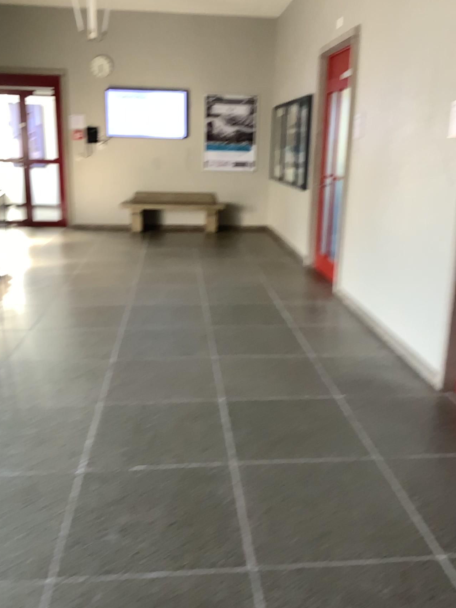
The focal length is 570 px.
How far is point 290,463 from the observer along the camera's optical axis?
2.68 meters

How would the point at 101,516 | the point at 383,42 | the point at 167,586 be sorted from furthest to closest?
the point at 383,42, the point at 101,516, the point at 167,586

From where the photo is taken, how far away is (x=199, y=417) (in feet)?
10.2

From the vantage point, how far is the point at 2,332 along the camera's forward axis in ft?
14.4

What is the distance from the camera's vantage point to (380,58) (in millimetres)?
4387

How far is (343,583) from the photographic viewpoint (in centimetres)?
196

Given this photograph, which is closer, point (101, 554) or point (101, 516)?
point (101, 554)

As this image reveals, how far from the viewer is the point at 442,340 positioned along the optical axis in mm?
3413

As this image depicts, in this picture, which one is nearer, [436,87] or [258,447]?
[258,447]

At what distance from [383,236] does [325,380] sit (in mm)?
1383

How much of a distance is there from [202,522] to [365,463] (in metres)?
0.86

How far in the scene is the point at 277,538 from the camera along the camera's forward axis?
7.15ft

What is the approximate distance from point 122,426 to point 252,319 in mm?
2071

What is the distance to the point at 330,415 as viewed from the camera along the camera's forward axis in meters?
3.16

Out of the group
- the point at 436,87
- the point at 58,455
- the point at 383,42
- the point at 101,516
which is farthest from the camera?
the point at 383,42

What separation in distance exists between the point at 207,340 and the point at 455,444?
2.00 metres

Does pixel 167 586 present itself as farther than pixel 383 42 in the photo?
No

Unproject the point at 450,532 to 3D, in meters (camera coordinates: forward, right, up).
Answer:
(2.24, 0.87, -0.89)

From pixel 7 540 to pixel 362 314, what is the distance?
3443 millimetres

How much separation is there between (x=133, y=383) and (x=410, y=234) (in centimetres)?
210

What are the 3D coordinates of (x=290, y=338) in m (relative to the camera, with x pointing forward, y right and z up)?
(4.42, 0.48, -0.26)

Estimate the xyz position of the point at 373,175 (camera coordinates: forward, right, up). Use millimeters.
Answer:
(4591, 1175, 1040)

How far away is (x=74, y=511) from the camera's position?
91.4 inches
